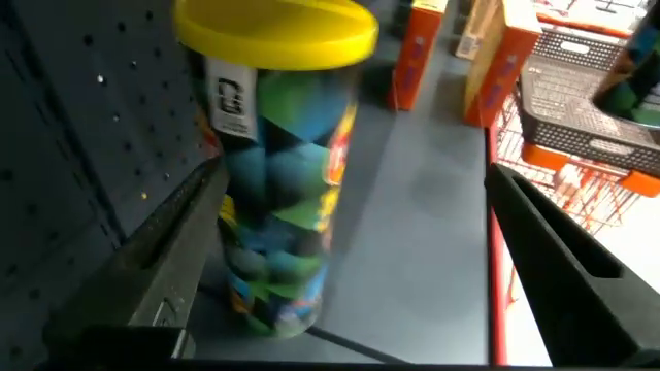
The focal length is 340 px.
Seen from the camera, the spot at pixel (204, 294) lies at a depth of 26.0 centimetres.
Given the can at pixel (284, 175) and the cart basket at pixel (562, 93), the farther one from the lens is the cart basket.
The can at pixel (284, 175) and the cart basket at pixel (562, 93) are 82.1 centimetres apart.
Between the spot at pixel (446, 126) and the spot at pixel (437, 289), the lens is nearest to the spot at pixel (437, 289).
